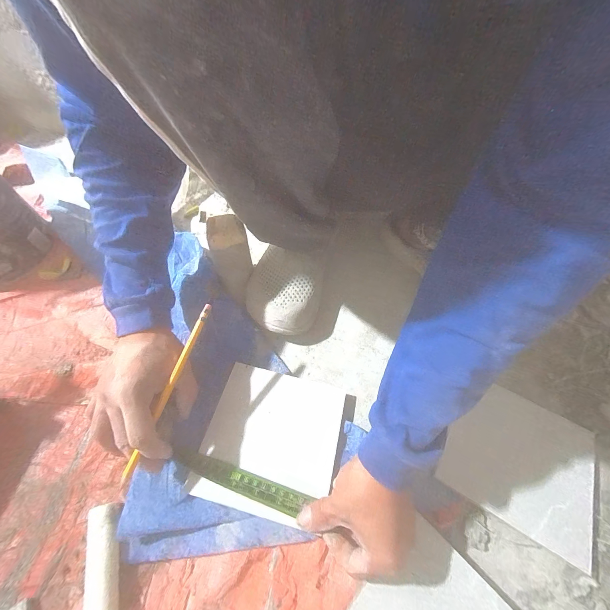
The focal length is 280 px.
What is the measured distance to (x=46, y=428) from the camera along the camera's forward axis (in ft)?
1.22

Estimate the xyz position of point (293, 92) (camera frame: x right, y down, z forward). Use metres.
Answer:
(-0.006, -0.118, 0.158)

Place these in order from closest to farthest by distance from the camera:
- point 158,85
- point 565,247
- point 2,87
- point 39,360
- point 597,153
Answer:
point 158,85 < point 597,153 < point 565,247 < point 39,360 < point 2,87

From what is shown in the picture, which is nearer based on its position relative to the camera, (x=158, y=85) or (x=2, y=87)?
(x=158, y=85)

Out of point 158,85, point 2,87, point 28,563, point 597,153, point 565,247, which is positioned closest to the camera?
point 158,85

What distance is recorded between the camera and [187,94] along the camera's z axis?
145 mm

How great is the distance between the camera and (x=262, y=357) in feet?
1.30

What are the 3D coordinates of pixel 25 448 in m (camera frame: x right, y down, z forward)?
(-0.347, 0.178, 0.353)

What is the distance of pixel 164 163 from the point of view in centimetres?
30.5

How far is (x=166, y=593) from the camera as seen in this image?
26.0 centimetres

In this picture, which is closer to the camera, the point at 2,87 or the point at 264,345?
the point at 264,345

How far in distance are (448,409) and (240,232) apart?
12.74 inches

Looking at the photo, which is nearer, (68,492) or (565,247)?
(565,247)

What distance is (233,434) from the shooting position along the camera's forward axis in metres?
0.33

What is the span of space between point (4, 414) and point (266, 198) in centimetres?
41.2

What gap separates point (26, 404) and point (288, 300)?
352 millimetres

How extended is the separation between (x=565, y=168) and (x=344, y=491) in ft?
0.92

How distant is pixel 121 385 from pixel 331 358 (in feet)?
0.81

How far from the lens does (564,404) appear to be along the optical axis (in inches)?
14.51

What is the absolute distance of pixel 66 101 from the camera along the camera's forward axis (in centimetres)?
26.2

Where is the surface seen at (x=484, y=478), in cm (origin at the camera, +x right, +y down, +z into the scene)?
(19.4, 18.8, 30.7)

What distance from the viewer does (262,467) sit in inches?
12.27

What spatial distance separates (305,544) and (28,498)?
0.957ft
